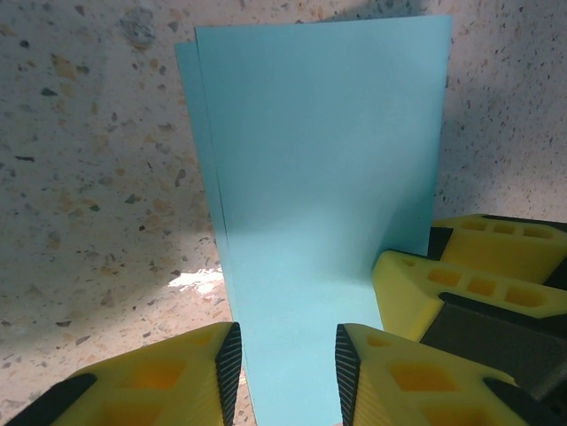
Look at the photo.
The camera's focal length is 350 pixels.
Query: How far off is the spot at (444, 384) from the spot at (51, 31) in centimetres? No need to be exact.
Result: Approx. 10 cm.
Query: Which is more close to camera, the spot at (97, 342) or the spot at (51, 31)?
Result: The spot at (51, 31).
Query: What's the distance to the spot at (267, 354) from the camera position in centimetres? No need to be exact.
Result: Approx. 14 cm.
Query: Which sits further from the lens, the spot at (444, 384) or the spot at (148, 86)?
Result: The spot at (148, 86).
